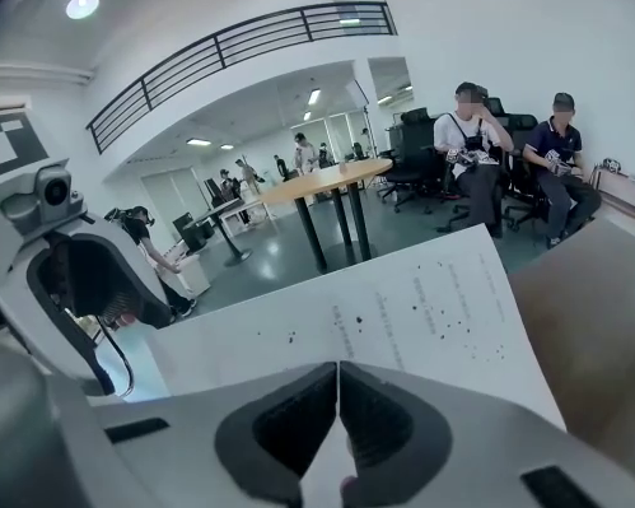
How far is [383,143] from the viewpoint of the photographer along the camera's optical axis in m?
3.164

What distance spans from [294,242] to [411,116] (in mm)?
2248

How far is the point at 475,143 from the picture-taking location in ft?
3.720

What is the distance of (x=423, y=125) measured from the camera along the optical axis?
192.9cm

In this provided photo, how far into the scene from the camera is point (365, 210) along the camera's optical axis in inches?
105.83

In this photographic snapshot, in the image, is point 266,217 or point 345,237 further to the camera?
point 266,217

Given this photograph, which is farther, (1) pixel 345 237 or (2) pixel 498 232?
(1) pixel 345 237

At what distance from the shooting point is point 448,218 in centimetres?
183.1

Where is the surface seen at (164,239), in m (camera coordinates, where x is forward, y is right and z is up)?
(4.022, -3.636, 0.389)

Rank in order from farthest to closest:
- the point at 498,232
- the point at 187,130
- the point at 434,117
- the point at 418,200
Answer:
the point at 187,130, the point at 418,200, the point at 434,117, the point at 498,232

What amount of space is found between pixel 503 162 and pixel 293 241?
2527 mm

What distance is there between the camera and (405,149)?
7.331ft

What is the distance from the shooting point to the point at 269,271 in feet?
6.918

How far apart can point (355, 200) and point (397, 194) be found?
1.793 meters

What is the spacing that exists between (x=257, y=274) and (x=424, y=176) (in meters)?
2.257

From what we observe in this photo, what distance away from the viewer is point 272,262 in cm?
227.7

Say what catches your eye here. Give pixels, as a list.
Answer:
- page [416, 311]

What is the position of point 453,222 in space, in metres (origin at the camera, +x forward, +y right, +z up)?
(1.708, 1.395, 0.355)
